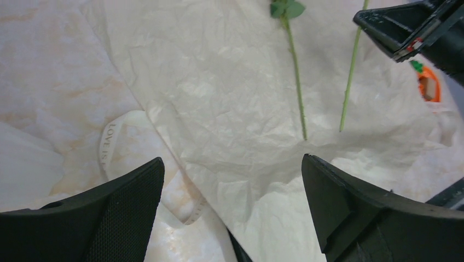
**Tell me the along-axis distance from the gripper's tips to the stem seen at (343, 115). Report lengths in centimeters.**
approximately 24.9 centimetres

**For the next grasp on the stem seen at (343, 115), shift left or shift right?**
right

